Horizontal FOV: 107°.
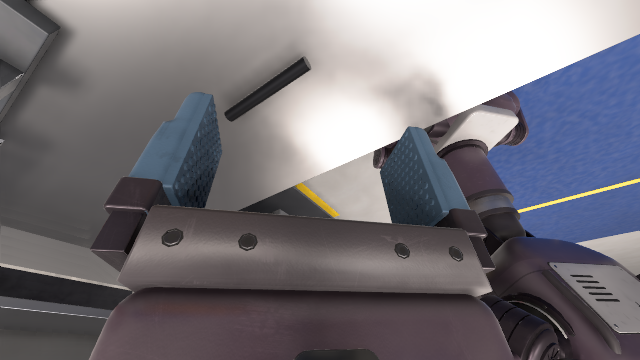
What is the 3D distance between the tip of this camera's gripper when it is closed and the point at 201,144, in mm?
55

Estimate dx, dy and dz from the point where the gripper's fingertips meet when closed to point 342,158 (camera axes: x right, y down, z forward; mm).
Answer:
(53, -24, 385)

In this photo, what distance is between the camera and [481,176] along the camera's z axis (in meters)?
0.747

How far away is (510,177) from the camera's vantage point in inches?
77.99

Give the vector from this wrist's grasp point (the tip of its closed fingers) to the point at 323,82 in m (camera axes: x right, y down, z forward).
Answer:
(0.010, -0.132, 0.247)

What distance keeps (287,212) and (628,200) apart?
331.7cm

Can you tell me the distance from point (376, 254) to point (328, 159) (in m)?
0.453

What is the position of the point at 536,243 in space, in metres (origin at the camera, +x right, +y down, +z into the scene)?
(0.502, 0.147, 0.553)

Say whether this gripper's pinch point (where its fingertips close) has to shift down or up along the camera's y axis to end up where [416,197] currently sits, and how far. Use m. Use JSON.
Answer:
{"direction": "down", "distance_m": 0.030}

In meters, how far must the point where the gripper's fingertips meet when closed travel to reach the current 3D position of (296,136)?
0.340

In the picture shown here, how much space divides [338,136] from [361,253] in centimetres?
41.4

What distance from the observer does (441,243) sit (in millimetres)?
73

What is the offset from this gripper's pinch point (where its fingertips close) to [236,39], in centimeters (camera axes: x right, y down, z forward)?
(-10.9, -16.9, 19.4)

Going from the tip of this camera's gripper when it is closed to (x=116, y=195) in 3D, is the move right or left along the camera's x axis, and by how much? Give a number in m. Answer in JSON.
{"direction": "left", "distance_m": 0.052}

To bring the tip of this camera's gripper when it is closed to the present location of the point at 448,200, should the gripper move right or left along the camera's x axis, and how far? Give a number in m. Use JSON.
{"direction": "right", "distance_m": 0.056}

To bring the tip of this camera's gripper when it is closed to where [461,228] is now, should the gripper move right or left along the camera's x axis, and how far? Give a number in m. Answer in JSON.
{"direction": "right", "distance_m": 0.056}

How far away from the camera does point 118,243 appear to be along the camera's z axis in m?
0.061

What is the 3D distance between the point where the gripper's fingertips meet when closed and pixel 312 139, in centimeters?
34.5

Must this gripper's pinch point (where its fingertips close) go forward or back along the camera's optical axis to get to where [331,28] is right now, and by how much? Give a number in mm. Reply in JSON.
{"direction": "forward", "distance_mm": 188}

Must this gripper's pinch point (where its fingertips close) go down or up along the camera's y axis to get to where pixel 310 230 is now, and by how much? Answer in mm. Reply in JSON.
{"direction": "down", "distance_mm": 36}
